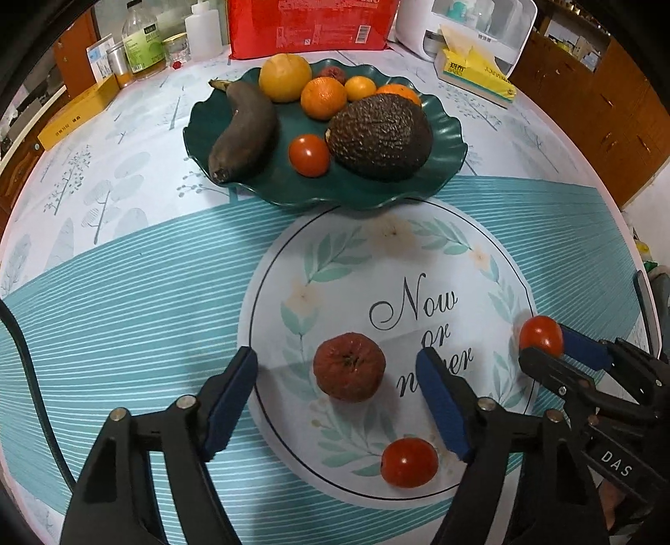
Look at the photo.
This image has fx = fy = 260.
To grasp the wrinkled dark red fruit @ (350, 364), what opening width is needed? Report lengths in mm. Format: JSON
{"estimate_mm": 30}

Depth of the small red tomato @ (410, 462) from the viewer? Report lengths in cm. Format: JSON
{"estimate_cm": 9.1}

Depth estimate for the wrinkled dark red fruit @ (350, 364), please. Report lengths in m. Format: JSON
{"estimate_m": 0.103}

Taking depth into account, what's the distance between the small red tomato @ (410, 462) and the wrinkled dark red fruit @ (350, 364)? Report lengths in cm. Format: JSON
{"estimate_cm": 5.5}

